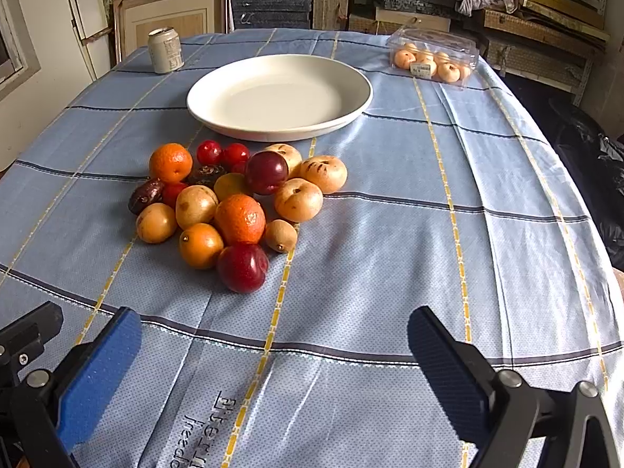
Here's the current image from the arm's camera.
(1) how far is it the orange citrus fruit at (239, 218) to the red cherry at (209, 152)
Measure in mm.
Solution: 117 mm
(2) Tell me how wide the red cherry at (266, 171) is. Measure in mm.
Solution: 39 mm
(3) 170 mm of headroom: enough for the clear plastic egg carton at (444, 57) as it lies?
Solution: yes
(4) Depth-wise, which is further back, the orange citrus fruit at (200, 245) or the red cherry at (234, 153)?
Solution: the red cherry
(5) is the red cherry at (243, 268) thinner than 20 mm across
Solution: no
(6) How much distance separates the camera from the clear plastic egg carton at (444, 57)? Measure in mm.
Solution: 499 mm
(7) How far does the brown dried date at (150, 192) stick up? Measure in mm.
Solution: 30 mm
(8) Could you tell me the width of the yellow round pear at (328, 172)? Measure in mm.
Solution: 43 mm
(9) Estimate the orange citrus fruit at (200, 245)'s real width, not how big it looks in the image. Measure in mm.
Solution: 35 mm
